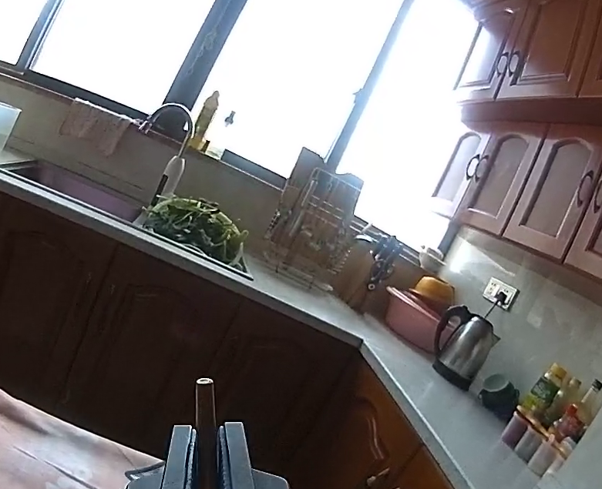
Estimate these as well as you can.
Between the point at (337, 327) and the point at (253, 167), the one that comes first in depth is the point at (337, 327).
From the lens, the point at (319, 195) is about 1.60 m away.
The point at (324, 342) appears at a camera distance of 1.28 m.
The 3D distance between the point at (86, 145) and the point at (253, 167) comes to 0.63 m.
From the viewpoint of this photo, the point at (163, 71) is 1.77 m away.
